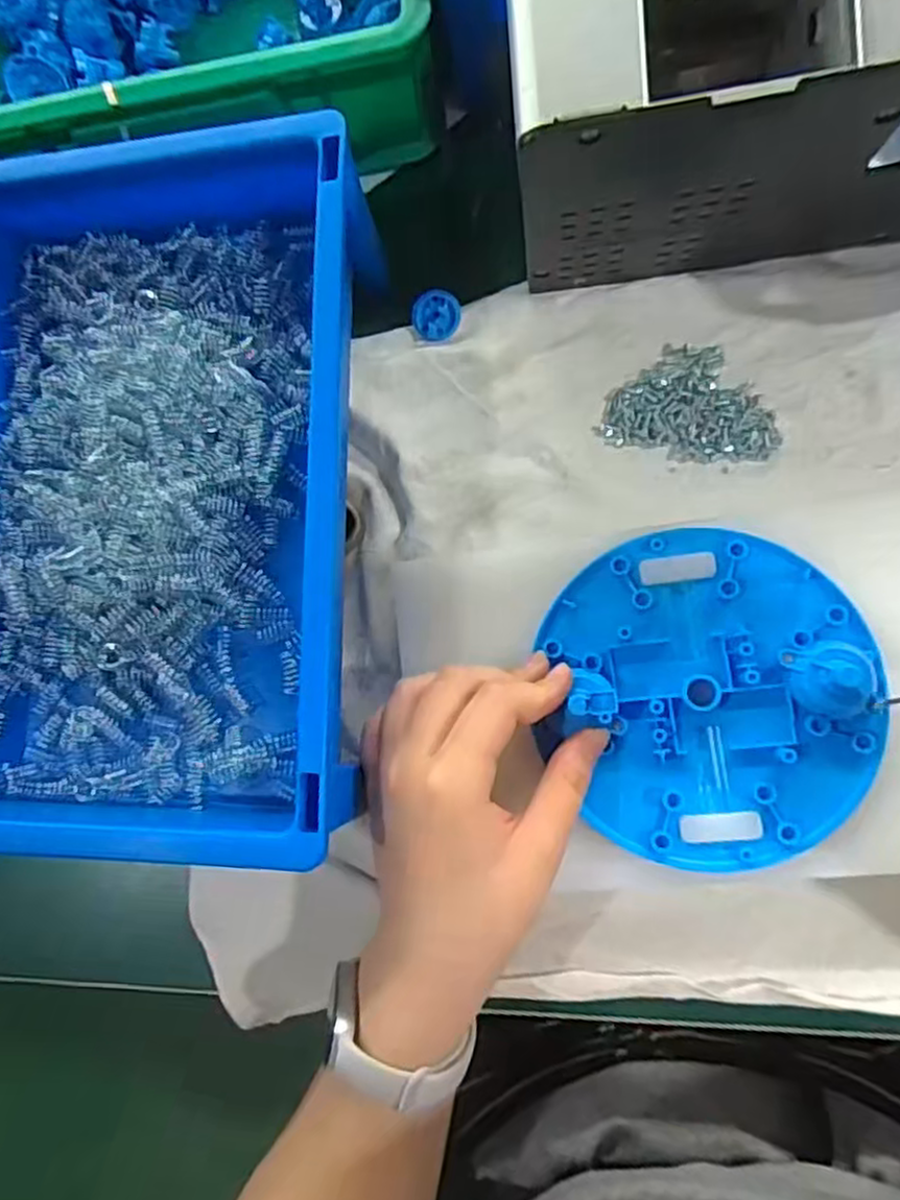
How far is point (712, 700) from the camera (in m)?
0.284
